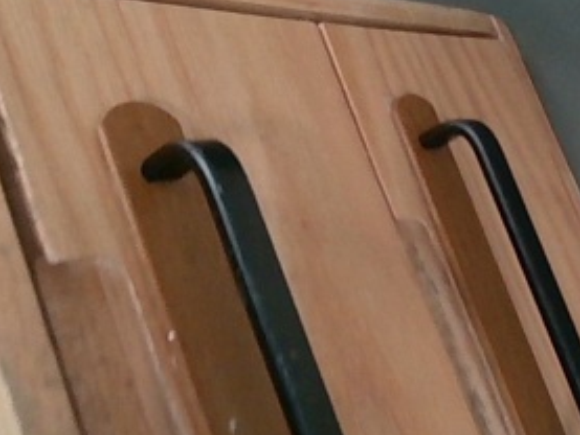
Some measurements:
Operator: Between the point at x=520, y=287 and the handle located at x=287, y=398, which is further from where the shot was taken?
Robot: The point at x=520, y=287
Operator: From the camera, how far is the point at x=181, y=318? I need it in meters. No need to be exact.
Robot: 0.24 meters
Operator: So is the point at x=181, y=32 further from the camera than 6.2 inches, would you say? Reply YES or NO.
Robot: YES
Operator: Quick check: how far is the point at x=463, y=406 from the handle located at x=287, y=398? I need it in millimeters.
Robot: 112 millimeters
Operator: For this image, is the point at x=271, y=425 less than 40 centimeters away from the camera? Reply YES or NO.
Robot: YES
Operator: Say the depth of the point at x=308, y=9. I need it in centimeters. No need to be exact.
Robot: 35 centimeters
